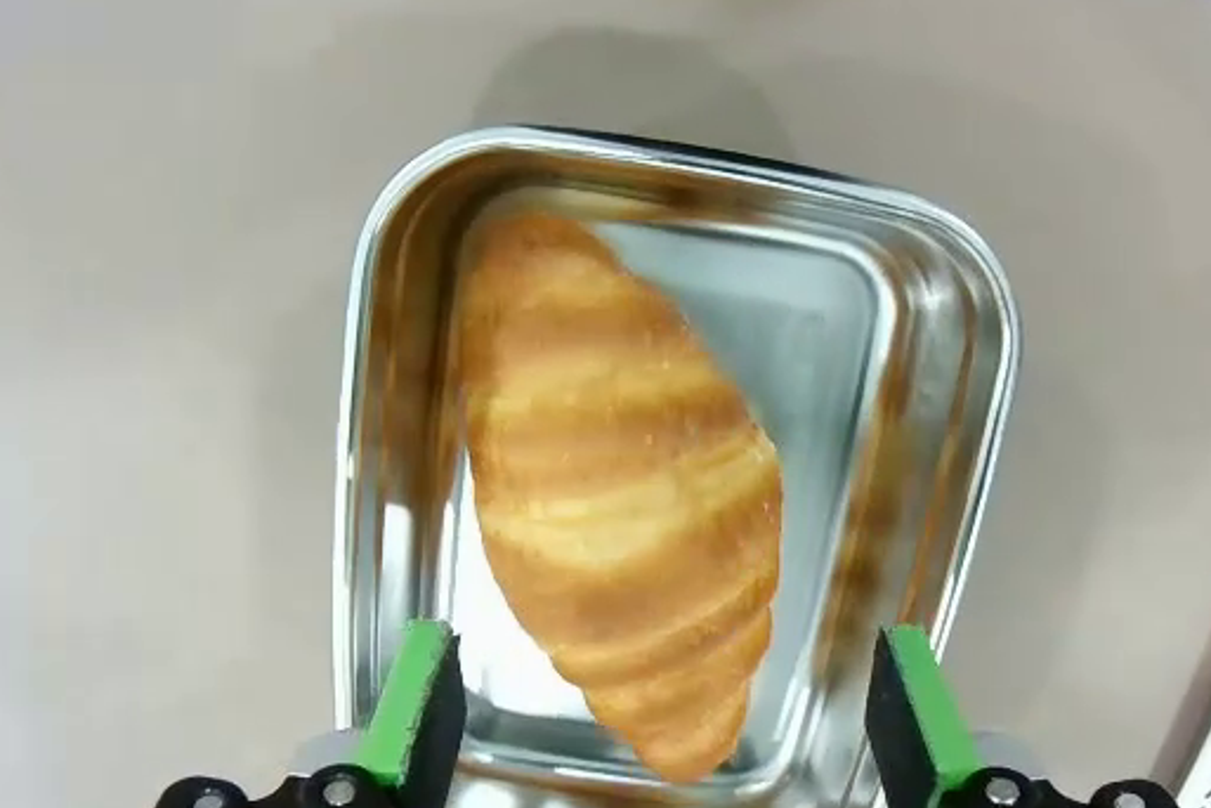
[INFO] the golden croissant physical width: 68 mm
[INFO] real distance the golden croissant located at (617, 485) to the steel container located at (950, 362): 75 mm
